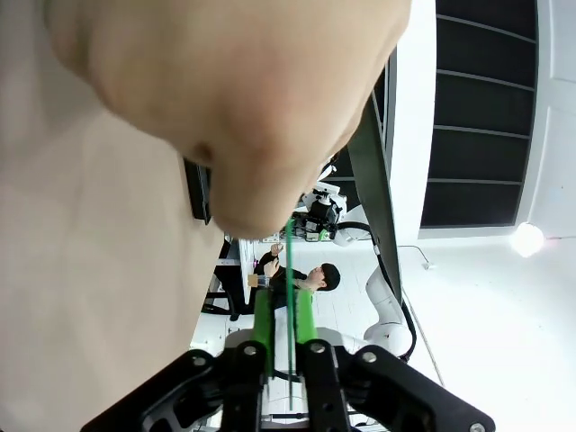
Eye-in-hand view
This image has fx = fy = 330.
The range offset of the spot at (154, 143) beyond the spot at (32, 207) is 0.26 meters.
The distance of the spot at (391, 169) from the spot at (154, 143) is about 4.58 meters.
Of the spot at (446, 93) and the spot at (480, 390), the one farther from the camera is the spot at (446, 93).
Of the spot at (108, 178) and the spot at (502, 380), the more distant from the viewpoint is the spot at (502, 380).
